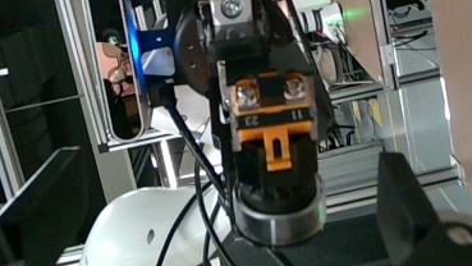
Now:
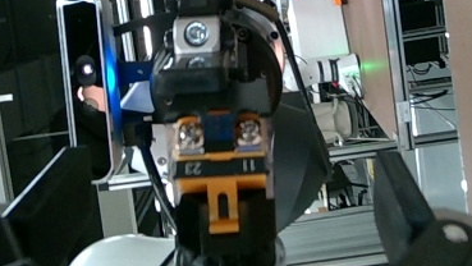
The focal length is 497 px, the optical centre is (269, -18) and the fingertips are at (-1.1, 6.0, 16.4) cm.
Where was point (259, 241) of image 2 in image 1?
[305, 174]
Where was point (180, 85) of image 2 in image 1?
[230, 53]
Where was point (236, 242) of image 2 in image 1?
[288, 176]
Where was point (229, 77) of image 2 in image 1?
[268, 43]
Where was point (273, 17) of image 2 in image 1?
out of view
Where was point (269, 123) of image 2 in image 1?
[310, 79]
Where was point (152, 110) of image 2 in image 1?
[173, 73]
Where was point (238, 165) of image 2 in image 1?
[288, 115]
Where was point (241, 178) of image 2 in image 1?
[290, 125]
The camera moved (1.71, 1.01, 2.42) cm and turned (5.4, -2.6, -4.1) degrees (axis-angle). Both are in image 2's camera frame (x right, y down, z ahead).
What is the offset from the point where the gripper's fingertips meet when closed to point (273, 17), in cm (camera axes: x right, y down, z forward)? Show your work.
In image 1: out of view, so can't triangulate
Depth by eye ≈ 27.6 cm
Right of the camera = (x - centre x) * depth / focal length = (273 - 269) * 27.6 / 497 = 0.2 cm
Down from the camera = (y - centre y) * depth / focal length = (17 - (-18)) * 27.6 / 497 = 1.9 cm
From the fingertips = (right, down, depth) - fingertips = (0.2, 1.9, 27.6) - (-1.1, 6.0, 16.4) = (1.3, -4.1, 11.2) cm
If I closed now, would that point be between the fingertips? no
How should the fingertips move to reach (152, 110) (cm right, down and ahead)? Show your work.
In image 1: (173, 73)
Lens distortion: small
Without the rotation = (173, 73) rotated by (-5.4, 2.6, 4.1) degrees = (186, 115)
Shift in x = 186 - 152 = 34 px
Pixels from centre = 186 - 269 = -83 px
Depth = (focal length * move right - pixels from centre * move ahead) / shift = (497 * 1.71 - (-83) * 2.42) / 34 = (849.87 - (-200.86)) / 34 = 1050.73 / 34 = 30.9 cm
Right of the camera = (x - centre x) * depth / focal length = (152 - 269) * 30.9 / 497 = -7.3 cm
Down from the camera = (y - centre y) * depth / focal length = (110 - (-18)) * 30.9 / 497 = 8.0 cm
From the fingertips = (right, down, depth) - fingertips = (-7.3, 8.0, 30.9) - (-1.1, 6.0, 16.4) = (-6.2, 2.0, 14.5) cm
If I closed now, would that point be between the fingertips? no
